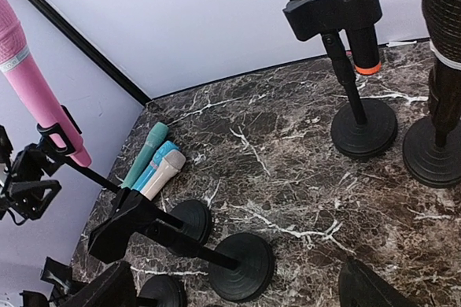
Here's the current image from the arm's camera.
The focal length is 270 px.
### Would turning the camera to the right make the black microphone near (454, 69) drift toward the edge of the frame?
no

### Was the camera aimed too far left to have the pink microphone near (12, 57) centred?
no

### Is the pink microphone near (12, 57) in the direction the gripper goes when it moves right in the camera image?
no

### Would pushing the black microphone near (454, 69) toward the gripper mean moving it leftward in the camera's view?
yes

